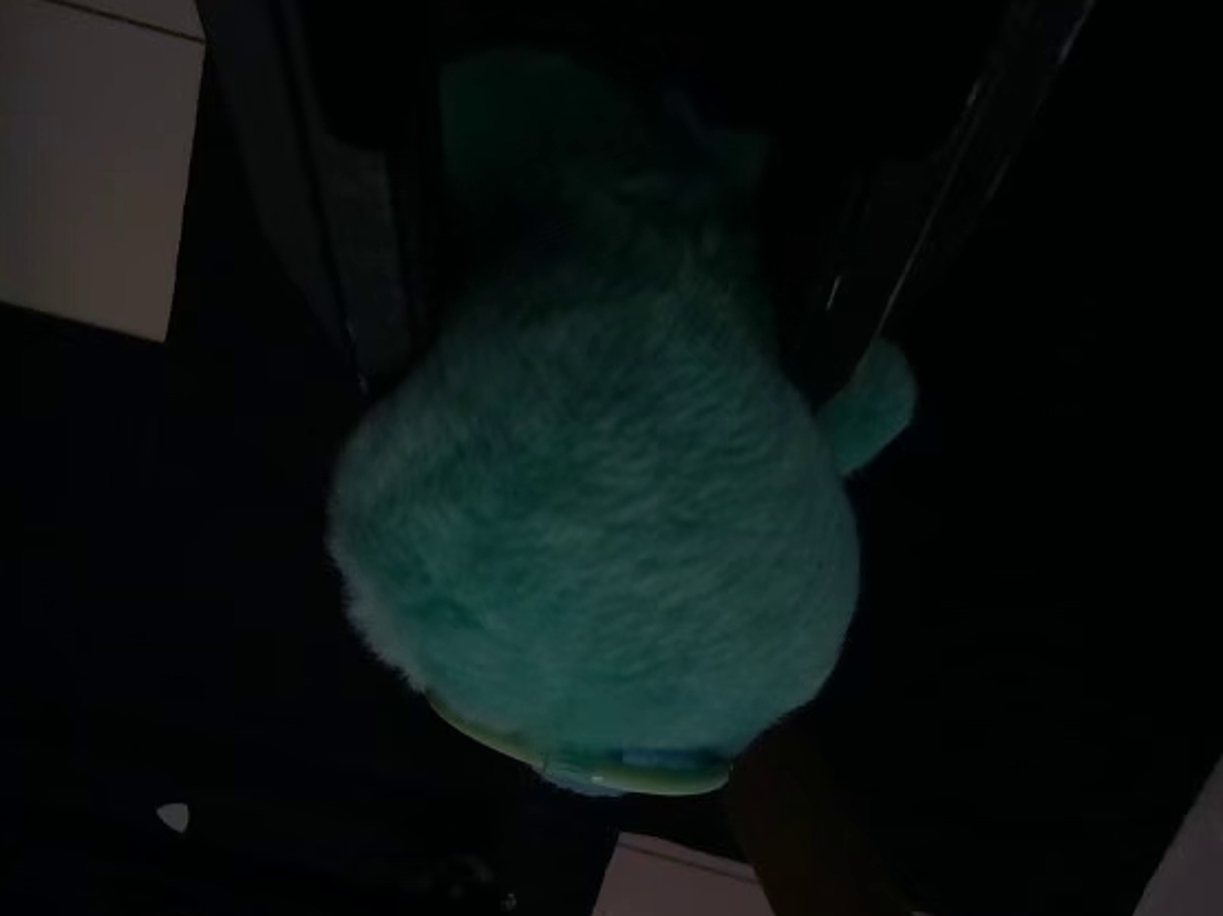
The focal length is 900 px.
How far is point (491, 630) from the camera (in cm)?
8.3
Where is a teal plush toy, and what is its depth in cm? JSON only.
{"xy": [608, 546], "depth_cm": 7.6}
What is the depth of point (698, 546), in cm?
7.9
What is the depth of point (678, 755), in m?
0.094
